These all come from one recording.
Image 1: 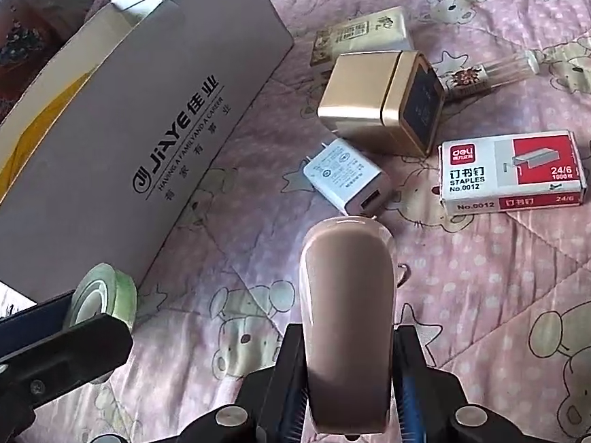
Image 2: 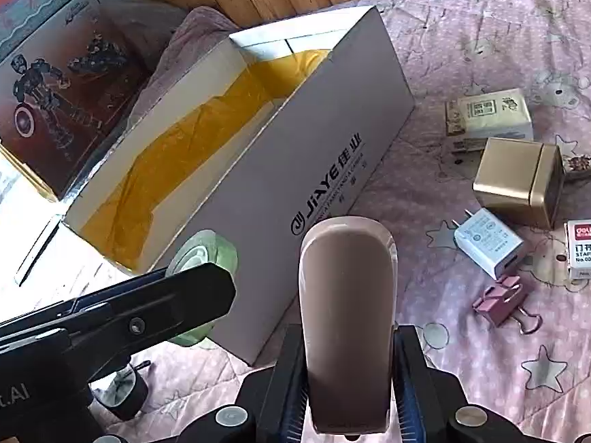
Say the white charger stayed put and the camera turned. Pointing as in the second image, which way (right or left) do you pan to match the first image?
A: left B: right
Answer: B
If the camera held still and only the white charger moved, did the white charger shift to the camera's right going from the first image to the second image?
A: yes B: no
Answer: A
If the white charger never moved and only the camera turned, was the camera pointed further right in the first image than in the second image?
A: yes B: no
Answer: A
